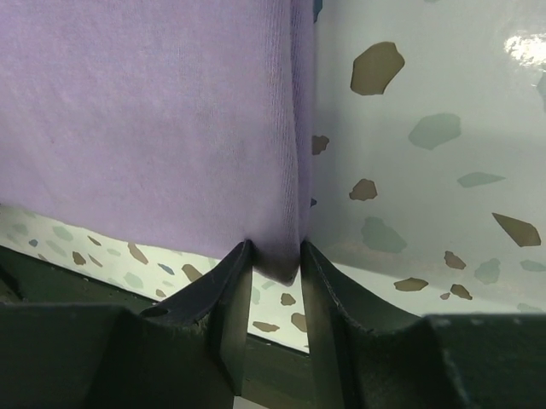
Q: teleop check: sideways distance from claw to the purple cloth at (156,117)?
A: The lateral offset of the purple cloth from the gripper fingertips is 4.4 centimeters left.
